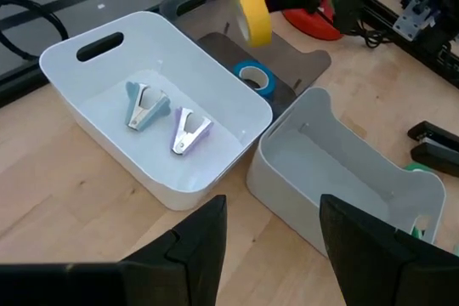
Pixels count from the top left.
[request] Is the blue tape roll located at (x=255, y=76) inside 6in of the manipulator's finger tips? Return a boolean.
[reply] false
